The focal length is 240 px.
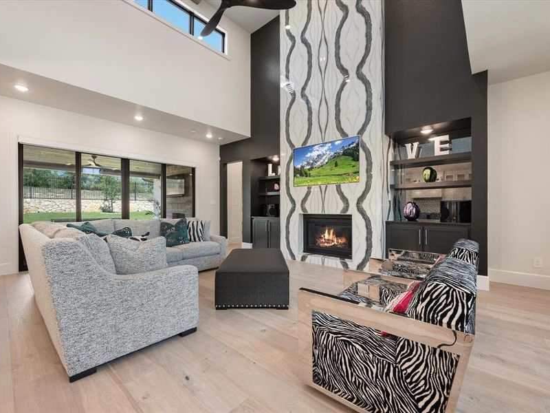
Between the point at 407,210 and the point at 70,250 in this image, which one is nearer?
the point at 70,250

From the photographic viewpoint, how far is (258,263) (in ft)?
8.78

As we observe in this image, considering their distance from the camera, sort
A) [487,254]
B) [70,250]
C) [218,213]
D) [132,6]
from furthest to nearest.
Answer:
[218,213]
[132,6]
[487,254]
[70,250]

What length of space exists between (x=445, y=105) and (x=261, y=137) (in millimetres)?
3577

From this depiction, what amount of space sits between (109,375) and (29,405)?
364 mm

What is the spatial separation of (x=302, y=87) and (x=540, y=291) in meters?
4.66

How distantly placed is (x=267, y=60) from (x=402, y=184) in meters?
4.19

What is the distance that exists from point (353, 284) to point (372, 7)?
430cm

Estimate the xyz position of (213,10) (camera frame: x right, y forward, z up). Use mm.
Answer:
(-1425, 5544, 4478)

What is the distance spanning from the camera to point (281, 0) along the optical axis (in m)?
2.78

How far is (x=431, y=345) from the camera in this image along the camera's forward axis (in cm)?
98

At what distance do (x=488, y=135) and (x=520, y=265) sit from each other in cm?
185

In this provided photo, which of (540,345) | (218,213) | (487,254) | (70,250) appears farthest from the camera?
(218,213)

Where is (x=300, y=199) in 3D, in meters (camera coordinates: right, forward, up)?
(0.48, 4.83, 0.13)

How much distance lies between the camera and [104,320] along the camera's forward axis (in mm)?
1511

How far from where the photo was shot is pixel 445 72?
3513 millimetres

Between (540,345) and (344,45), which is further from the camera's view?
(344,45)

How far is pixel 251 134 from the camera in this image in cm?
604

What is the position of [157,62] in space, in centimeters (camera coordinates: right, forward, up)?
(-214, 435, 260)

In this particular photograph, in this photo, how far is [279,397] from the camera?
1364mm

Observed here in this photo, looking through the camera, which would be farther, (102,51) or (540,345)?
(102,51)

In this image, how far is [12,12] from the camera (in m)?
2.98

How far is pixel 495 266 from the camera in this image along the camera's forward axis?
3.57m
